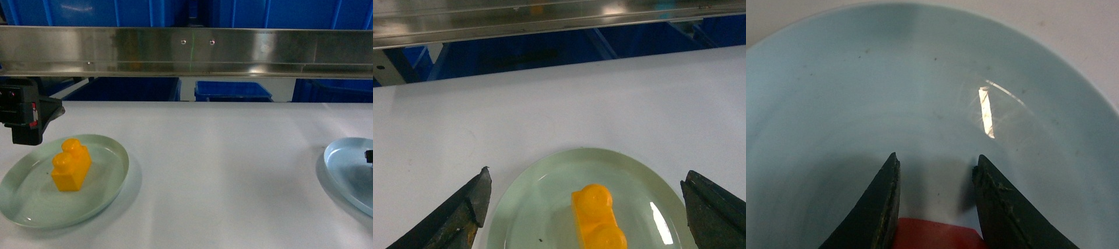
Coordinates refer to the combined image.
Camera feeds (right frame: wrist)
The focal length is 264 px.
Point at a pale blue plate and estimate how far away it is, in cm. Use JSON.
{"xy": [829, 105], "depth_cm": 11.3}
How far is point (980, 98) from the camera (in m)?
0.111
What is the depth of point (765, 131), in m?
0.108
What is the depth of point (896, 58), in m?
0.113
